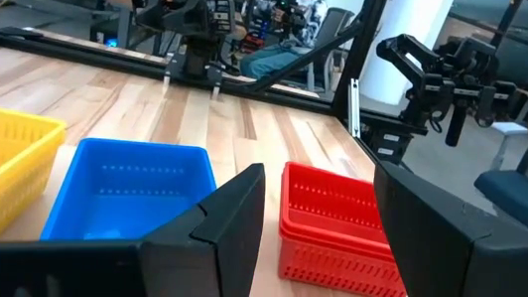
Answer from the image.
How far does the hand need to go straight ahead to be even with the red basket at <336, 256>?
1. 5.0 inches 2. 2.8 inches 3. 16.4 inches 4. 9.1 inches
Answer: 1
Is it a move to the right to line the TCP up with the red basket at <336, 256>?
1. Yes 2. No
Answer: 1
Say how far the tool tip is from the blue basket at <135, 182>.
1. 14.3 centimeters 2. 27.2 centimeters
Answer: 2
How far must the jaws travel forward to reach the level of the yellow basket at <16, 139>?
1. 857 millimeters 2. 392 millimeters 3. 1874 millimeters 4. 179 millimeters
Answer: 4
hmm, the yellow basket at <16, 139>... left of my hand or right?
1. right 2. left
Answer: 2
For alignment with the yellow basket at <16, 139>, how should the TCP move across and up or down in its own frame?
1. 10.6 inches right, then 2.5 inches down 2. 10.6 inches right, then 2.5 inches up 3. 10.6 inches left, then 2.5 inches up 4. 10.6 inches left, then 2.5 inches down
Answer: 4
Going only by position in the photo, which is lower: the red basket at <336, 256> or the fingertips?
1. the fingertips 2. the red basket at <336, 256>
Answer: 2
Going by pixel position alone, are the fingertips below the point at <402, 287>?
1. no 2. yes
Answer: 1
